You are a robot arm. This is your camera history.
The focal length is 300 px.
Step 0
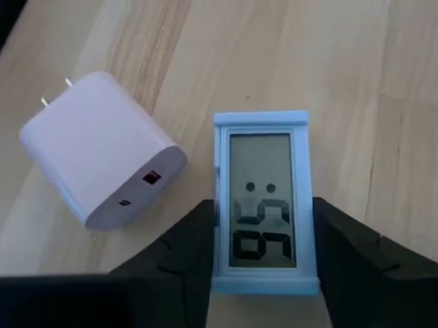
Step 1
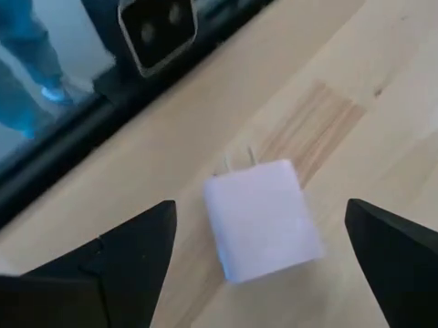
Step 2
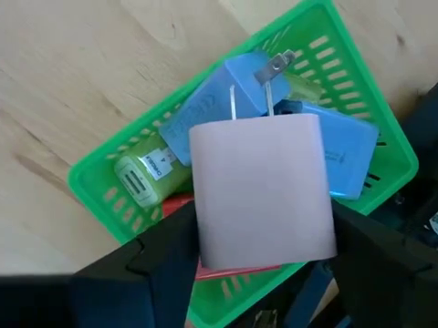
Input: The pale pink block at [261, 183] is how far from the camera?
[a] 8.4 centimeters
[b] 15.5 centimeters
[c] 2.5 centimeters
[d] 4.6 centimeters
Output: [a] 8.4 centimeters
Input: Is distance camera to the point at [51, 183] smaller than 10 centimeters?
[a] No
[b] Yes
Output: [a] No
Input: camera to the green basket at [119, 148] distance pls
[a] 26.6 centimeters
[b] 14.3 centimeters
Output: [b] 14.3 centimeters
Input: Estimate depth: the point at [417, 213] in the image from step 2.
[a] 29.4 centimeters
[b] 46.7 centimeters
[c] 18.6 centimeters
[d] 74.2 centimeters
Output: [c] 18.6 centimeters
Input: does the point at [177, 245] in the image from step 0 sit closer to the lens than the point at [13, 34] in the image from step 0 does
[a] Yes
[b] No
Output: [a] Yes
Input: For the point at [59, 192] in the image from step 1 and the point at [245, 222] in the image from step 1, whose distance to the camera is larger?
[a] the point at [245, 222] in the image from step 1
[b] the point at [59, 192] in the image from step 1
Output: [b] the point at [59, 192] in the image from step 1
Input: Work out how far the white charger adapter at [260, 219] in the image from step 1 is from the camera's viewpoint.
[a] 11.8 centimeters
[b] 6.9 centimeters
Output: [a] 11.8 centimeters
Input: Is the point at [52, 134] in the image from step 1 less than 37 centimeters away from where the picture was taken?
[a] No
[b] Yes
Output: [b] Yes
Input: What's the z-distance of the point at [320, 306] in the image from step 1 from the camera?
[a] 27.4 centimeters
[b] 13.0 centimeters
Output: [b] 13.0 centimeters
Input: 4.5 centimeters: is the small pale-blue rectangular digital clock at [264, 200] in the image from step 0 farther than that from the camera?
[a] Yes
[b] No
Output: [a] Yes
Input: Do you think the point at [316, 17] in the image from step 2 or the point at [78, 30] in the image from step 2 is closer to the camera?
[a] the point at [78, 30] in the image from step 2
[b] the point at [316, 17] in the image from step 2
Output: [b] the point at [316, 17] in the image from step 2
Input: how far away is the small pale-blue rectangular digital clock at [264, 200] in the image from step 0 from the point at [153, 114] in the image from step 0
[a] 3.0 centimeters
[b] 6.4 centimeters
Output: [b] 6.4 centimeters
